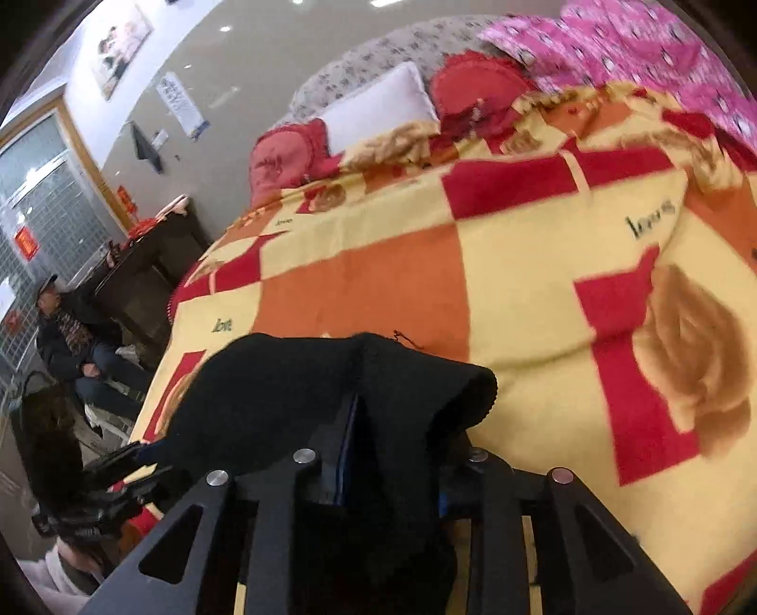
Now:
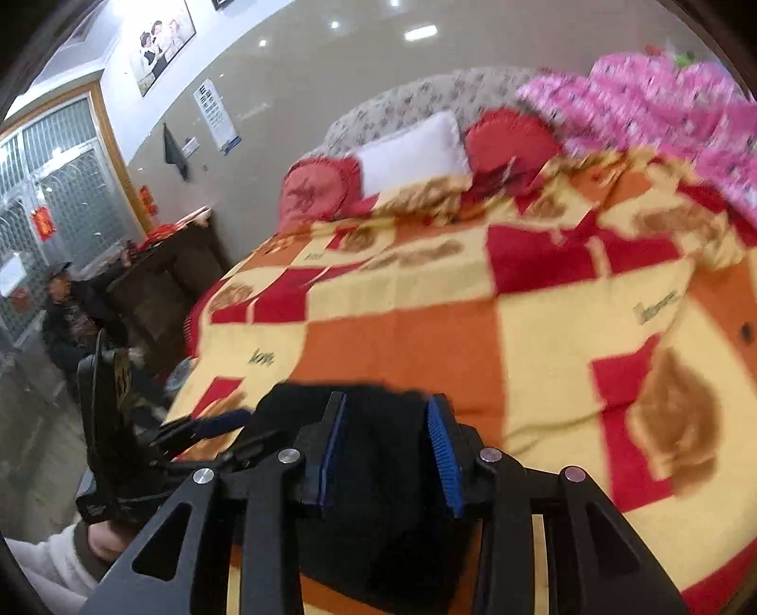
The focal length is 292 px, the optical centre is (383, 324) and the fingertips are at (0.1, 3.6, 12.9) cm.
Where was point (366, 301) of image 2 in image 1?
[315, 248]
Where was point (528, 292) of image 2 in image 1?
[493, 213]
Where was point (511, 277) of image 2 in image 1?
[470, 199]
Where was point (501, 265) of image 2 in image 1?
[459, 188]
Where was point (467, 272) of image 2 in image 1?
[420, 201]
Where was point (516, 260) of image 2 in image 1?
[477, 181]
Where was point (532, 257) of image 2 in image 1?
[496, 175]
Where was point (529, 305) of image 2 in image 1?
[494, 226]
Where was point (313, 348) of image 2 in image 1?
[267, 307]
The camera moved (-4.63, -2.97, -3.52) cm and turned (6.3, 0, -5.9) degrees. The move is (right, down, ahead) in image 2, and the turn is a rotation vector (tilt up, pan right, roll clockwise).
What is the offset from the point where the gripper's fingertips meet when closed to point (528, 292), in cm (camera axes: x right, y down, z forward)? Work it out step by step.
Match in image 1: (493, 213)
Lens distortion: too large to triangulate
Estimated depth ≈ 28.5 cm
Right of the camera ≈ 15.5 cm
Down from the camera ≈ -3.5 cm
Offset = (right, down, depth) − fingertips = (15.5, -3.5, 28.5) − (0.1, 3.6, 12.9) = (15.4, -7.1, 15.6) cm
Would closing now pinch that exact spot? no
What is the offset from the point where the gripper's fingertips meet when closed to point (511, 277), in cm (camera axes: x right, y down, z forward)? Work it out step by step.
Match in image 1: (470, 199)
Lens distortion: significant, but it mostly cancels in the depth
Without the rotation = (470, 199) rotated by (-6.3, 0, 5.9) degrees = (477, 244)
Disparity in x = 477 − 511 = -34 px
Pixels from centre = 477 − 383 = 94 px
Depth = (focal length × move right − pixels from centre × move ahead) ÷ disparity = (292 × (-4.63) − 94 × (-3.52)) ÷ (-34) = (-1351.96 − (-330.88)) ÷ (-34) = -1021.08 ÷ (-34) = 30.0 cm
Right of the camera ≈ 14.2 cm
Down from the camera ≈ -5.3 cm
Offset = (right, down, depth) − fingertips = (14.2, -5.3, 30.0) − (0.1, 3.6, 12.9) = (14.1, -8.9, 17.1) cm
Would closing now pinch that exact spot? no
